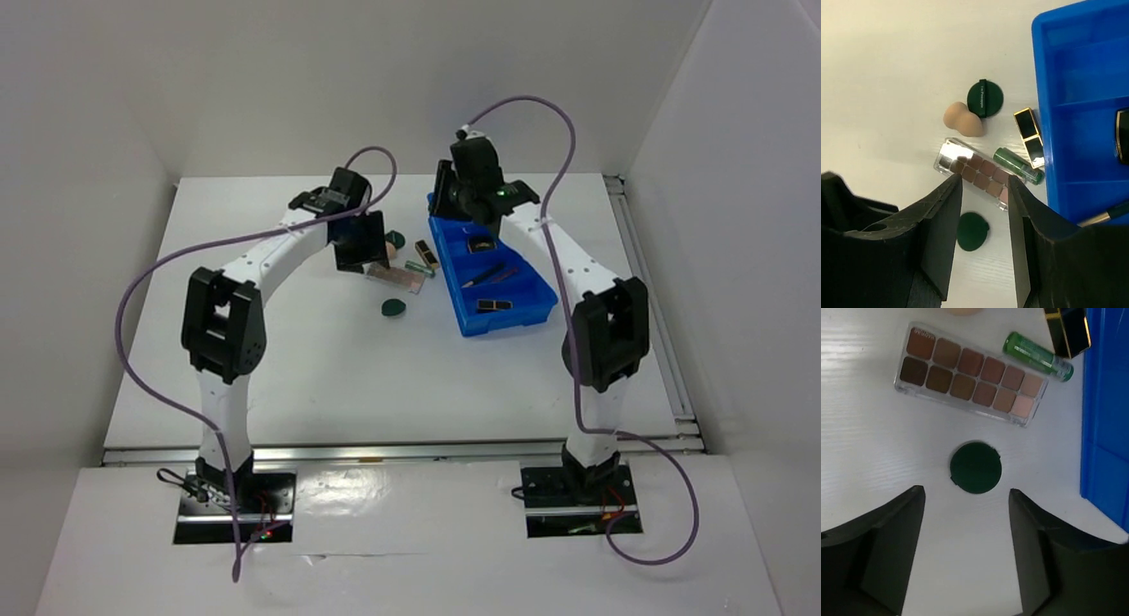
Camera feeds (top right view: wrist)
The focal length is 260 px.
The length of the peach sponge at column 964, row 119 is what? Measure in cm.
5.6 cm

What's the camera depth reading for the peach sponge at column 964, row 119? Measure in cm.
34.3 cm

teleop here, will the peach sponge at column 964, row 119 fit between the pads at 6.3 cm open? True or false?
true

